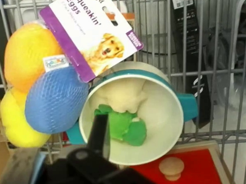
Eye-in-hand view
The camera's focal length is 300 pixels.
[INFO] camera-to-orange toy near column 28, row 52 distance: 12.6 inches.
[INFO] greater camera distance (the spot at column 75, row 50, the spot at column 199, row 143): The spot at column 199, row 143.
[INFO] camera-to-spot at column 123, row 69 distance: 13.6 inches.
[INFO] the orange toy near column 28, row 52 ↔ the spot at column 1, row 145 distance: 7.2 inches.
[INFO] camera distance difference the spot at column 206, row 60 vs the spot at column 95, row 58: 22.7 inches.
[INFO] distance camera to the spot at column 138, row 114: 15.7 inches.
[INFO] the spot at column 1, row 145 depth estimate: 17.3 inches.
